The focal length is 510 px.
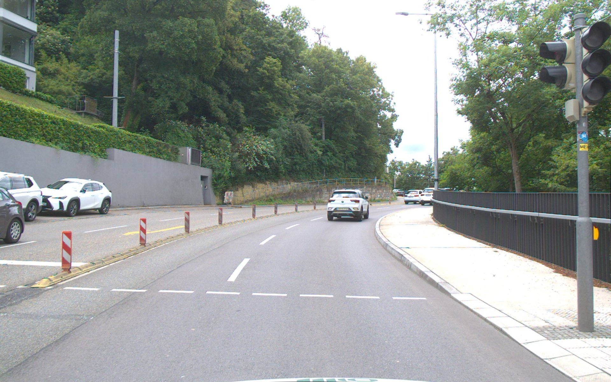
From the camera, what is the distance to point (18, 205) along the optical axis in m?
13.1

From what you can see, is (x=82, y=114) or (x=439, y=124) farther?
(x=82, y=114)

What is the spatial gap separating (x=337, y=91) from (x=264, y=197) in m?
18.8

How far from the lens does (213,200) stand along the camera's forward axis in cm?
4081

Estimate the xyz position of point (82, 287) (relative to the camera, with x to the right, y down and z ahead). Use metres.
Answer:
(-3.46, 1.44, 7.79)

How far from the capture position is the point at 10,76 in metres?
32.9

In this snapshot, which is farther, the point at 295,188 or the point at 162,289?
the point at 295,188

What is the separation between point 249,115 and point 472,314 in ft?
174

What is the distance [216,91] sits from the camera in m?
46.4

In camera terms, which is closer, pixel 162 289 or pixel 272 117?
pixel 162 289

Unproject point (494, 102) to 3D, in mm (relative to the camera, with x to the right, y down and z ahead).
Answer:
(8347, -3686, 23311)

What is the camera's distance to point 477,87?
20898 mm

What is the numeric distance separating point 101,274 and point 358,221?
17.8 m

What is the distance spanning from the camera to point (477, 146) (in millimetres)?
23367

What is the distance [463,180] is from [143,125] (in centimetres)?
2898

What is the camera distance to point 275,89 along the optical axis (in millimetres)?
56922

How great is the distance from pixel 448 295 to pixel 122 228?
1376 centimetres

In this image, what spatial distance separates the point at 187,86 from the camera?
39.4 meters

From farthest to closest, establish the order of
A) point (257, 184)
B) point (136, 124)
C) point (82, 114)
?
1. point (257, 184)
2. point (136, 124)
3. point (82, 114)

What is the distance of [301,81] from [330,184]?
11926 mm

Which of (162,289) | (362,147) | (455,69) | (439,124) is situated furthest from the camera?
(362,147)

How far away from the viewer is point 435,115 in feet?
87.4

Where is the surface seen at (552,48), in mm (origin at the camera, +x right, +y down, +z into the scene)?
(2795, -1534, 5930)
